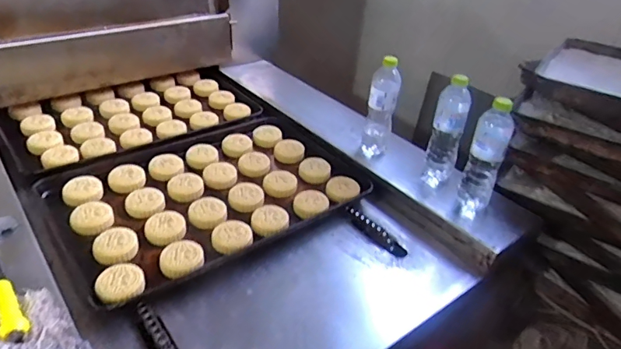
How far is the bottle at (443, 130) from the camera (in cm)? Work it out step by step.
Edges: (461, 74), (432, 187)
True span ≈ 24.7 cm
Apparent span = √((461 - 432)² + (187 - 74)²) = 117 px
Focal length ≈ 460 px
Depth = focal length × true span / apparent span = 460 × 24.7 / 117 = 97.1 cm
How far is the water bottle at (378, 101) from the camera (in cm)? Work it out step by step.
Edges: (392, 55), (369, 159)
True span ≈ 24.1 cm
Apparent span = √((392 - 369)² + (159 - 55)²) = 107 px
Depth = focal length × true span / apparent span = 460 × 24.1 / 107 = 103.6 cm
